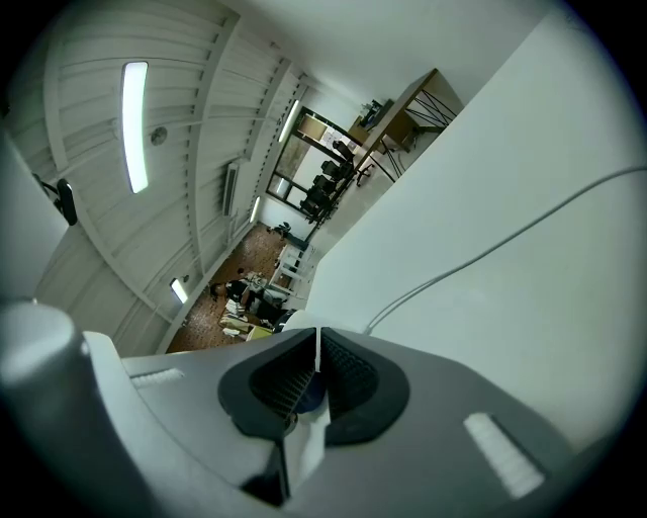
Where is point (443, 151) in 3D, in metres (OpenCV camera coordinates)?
(0.225, -0.190, 0.204)

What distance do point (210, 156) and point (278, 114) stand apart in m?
2.38

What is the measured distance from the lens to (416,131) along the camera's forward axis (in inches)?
69.29

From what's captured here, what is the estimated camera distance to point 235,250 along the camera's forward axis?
4.50 m

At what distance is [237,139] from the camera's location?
245.9cm

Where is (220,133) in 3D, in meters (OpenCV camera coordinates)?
(-1.718, -2.093, 1.938)

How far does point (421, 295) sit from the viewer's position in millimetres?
148

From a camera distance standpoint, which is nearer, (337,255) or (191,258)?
(337,255)

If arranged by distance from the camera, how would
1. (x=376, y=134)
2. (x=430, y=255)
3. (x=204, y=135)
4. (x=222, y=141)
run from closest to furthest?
(x=430, y=255) → (x=376, y=134) → (x=204, y=135) → (x=222, y=141)

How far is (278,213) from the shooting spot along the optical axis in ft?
15.52

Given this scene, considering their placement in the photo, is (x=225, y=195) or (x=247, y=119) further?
(x=225, y=195)

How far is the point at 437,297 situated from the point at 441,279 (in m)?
0.02

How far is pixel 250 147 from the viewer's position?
2964 millimetres

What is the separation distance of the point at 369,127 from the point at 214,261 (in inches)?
205.91

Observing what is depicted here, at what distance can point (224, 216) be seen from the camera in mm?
3465

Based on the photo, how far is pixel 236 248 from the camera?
4.55 meters

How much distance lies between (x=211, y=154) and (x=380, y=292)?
10.877 feet

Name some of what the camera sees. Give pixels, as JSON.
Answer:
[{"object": "cable", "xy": [488, 252]}]
